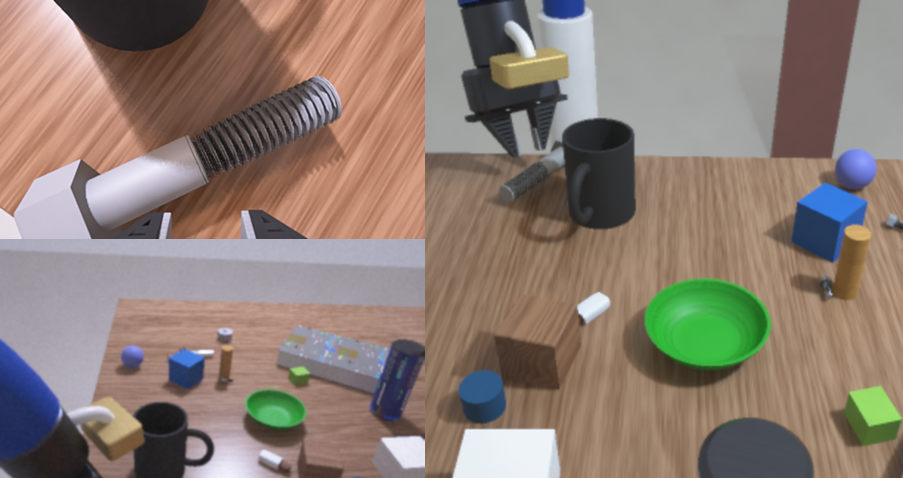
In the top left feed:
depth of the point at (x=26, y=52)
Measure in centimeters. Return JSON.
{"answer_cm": 11.8}

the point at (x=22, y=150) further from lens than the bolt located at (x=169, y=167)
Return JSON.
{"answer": true}

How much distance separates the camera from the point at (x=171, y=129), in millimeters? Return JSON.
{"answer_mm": 117}

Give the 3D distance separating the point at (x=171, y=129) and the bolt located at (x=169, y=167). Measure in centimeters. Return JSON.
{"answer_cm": 2.9}

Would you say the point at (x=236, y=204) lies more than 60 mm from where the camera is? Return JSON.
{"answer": true}

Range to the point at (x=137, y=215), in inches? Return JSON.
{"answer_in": 3.7}

